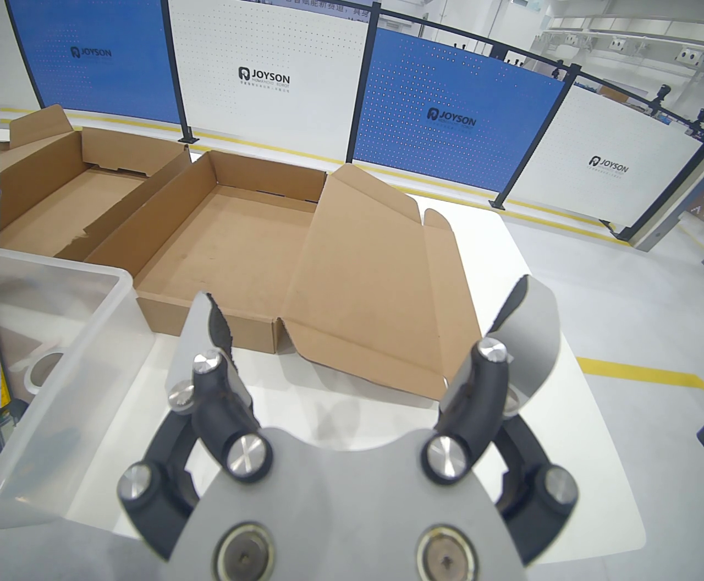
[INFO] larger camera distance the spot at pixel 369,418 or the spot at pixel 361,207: spot at pixel 361,207
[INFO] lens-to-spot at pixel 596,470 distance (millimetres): 264
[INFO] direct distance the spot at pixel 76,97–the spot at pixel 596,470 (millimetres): 3848
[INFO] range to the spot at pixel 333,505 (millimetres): 51
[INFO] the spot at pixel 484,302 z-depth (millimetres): 411
